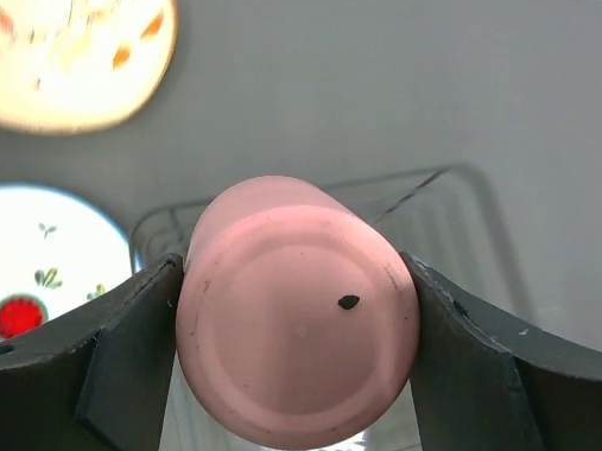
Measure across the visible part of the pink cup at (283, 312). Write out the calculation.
True span ≈ 6.0 cm
Edges: (181, 295), (417, 336)
Span in pixels = √((417 − 181)² + (336 − 295)²) = 240 px
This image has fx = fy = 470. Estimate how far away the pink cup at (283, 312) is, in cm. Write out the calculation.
Depth = focal length × true span ÷ span in pixels = 470 × 6.0 ÷ 240 = 11.8 cm
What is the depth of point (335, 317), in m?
0.113
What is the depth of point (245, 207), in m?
0.123
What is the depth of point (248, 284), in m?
0.110
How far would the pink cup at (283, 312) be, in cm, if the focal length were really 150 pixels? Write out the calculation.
Depth = focal length × true span ÷ span in pixels = 150 × 6.0 ÷ 240 = 3.8 cm
